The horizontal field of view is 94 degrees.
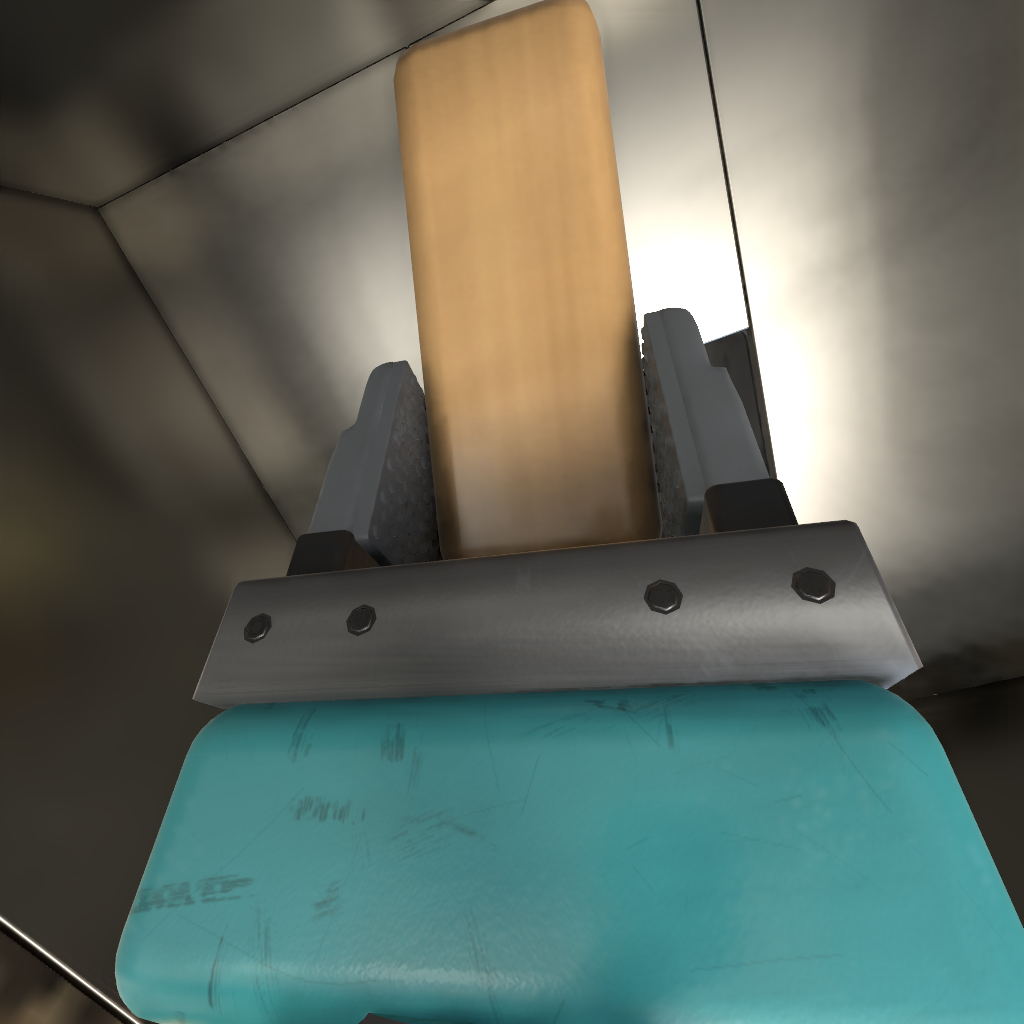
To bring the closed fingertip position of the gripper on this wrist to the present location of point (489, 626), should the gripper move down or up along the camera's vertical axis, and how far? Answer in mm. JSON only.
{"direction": "down", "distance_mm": 47}

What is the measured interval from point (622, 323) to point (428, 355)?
0.05m

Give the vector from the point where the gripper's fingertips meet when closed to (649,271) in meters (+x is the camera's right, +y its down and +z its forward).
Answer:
(0.046, -0.059, 0.051)

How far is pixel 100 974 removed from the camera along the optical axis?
4.43 inches

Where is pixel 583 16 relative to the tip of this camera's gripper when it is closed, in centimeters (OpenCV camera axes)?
(1.1, -8.8, -1.3)

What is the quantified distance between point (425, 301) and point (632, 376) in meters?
0.06

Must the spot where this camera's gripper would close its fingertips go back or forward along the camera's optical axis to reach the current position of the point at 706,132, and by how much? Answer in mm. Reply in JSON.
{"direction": "forward", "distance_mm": 34}

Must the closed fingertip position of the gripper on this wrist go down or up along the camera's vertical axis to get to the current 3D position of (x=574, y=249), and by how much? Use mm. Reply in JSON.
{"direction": "up", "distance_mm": 30}

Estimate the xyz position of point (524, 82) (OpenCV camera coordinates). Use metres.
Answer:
(0.003, -0.104, 0.115)

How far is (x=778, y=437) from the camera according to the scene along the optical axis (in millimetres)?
201

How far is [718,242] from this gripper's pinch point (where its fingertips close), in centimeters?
10.7

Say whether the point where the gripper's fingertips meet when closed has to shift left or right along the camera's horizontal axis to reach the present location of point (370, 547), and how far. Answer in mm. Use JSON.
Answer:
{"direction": "left", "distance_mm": 33}

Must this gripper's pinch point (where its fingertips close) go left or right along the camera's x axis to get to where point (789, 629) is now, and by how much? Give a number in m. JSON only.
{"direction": "right", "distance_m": 0.027}

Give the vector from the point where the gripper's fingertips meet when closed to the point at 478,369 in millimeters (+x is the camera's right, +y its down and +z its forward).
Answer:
(-14, -3, -13)

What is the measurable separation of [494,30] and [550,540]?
0.13 meters

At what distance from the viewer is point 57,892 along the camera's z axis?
0.11m

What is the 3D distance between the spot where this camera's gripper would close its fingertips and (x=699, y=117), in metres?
0.12

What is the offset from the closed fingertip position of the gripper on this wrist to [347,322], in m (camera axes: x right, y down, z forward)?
(-0.072, -0.045, 0.063)

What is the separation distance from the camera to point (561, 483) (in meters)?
0.11

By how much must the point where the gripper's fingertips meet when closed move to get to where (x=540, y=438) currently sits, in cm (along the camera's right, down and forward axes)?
(0.1, 1.4, -1.6)
